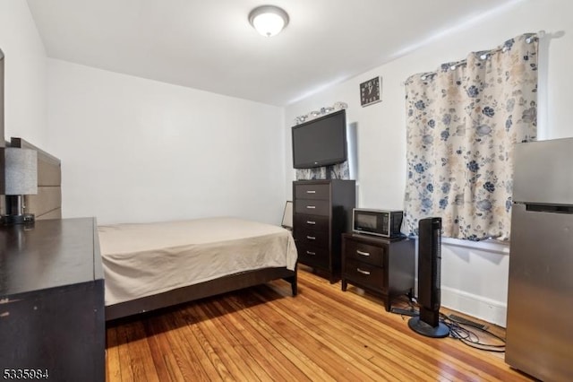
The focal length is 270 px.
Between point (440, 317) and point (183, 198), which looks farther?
point (183, 198)

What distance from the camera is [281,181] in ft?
15.9

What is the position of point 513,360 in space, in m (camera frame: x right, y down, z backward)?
(1.40, 1.04, -1.65)

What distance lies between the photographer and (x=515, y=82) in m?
1.98

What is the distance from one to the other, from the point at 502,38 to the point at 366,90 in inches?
53.7

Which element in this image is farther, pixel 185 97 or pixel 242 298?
pixel 185 97

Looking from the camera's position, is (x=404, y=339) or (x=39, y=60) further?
(x=39, y=60)

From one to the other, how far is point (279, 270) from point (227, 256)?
24.8 inches

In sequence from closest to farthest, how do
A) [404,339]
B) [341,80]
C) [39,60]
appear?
[404,339]
[39,60]
[341,80]

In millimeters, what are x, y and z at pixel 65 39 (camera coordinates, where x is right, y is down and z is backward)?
(-2144, -1474, -2596)

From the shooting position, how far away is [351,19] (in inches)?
90.4

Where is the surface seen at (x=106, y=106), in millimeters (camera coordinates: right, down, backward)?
(-2234, -1048, -3309)

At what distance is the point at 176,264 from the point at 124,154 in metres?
2.07

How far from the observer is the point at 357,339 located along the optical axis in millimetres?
2012

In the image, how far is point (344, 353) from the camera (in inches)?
72.6

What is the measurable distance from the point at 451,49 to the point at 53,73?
4.21 m

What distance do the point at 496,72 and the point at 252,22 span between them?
203 cm

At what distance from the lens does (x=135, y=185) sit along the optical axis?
3.50 metres

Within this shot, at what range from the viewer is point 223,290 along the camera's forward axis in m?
2.40

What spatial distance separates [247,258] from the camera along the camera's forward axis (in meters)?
2.50

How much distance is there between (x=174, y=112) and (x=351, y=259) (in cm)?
306

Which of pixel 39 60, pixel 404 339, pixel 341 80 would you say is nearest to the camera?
pixel 404 339

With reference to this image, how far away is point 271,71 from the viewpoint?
3.33 meters
